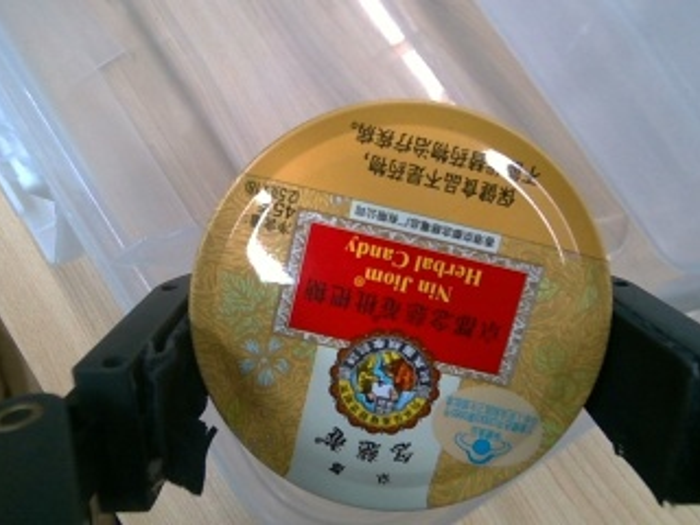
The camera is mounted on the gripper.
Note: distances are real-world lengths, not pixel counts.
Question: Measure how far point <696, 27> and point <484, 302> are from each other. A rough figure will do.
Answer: My estimate is 244 millimetres.

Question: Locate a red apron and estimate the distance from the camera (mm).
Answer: This photo doesn't show any red apron.

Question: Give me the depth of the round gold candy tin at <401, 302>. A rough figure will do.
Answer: It's roughly 74 millimetres from the lens.

